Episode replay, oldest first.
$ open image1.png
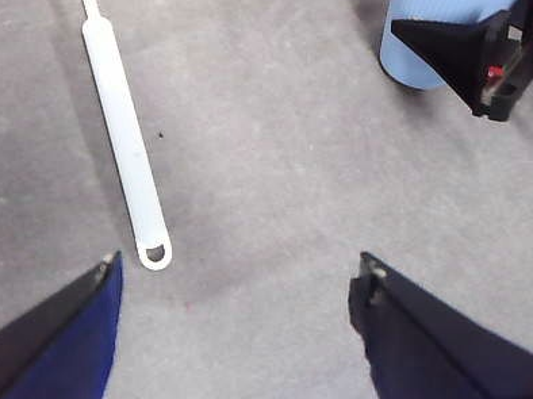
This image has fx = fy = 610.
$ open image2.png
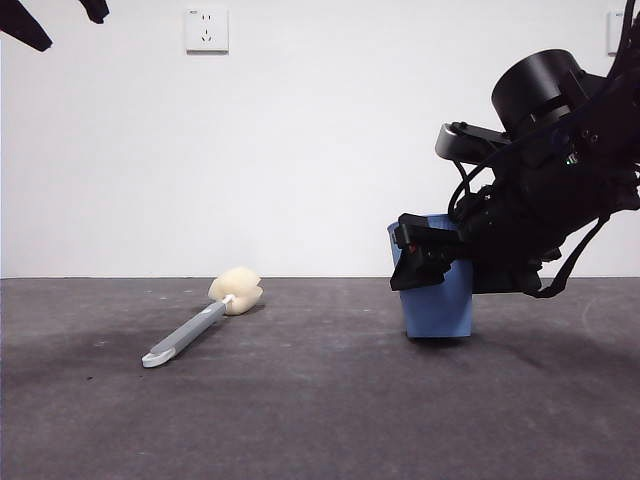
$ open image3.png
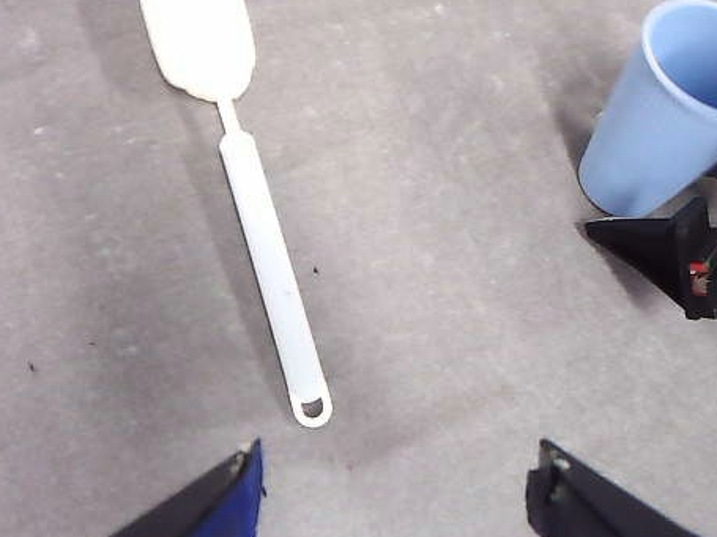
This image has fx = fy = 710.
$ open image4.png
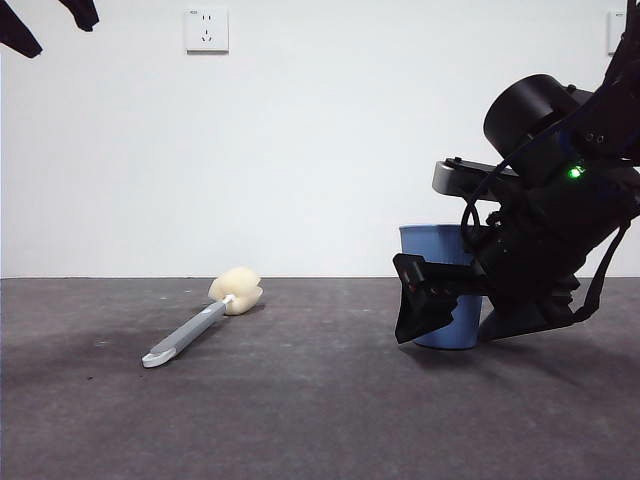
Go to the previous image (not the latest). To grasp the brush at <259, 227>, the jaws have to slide left.
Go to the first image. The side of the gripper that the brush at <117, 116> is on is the left.
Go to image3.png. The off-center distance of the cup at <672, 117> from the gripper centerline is 5.4 inches right.
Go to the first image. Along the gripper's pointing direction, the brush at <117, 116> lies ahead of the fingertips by 10.1 inches.
